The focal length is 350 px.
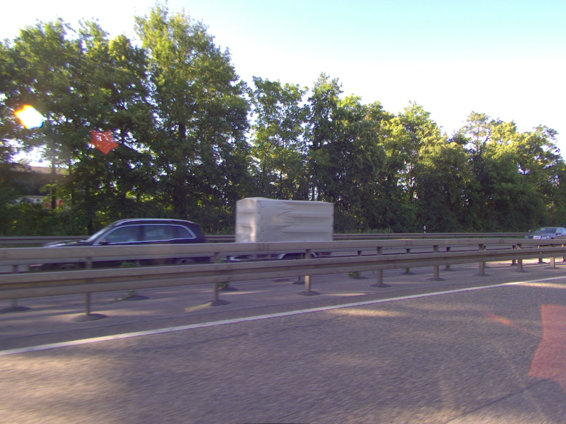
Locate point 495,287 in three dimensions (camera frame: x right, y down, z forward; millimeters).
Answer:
(4639, 1577, 7662)

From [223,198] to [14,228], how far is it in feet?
38.0

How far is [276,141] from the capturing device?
90.9 ft

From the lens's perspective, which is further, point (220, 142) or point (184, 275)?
point (220, 142)

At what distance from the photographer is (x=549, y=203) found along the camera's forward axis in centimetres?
4514

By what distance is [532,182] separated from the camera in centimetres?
4506

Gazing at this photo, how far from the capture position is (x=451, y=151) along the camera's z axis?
105ft

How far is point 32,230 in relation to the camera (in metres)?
19.2

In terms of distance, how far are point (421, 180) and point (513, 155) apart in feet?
53.1

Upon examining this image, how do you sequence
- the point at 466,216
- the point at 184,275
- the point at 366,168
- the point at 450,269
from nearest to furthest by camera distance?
the point at 184,275 < the point at 450,269 < the point at 366,168 < the point at 466,216

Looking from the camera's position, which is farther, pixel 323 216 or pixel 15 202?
pixel 15 202

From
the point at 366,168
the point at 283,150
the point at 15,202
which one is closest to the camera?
the point at 15,202

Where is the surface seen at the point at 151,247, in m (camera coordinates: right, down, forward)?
(-2.13, 0.55, 5.60)

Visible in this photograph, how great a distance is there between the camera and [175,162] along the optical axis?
73.6ft

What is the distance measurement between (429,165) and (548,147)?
22.1 meters

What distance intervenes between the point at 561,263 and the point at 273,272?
1231 centimetres

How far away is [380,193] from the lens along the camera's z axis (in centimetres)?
3264

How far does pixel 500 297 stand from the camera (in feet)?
22.1

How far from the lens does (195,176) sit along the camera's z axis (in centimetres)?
2171

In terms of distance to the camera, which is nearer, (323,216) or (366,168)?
(323,216)

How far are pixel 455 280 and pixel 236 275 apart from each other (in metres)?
5.52

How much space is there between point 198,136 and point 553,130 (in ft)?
152

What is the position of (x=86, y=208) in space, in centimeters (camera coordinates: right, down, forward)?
(-1115, -17, 1961)
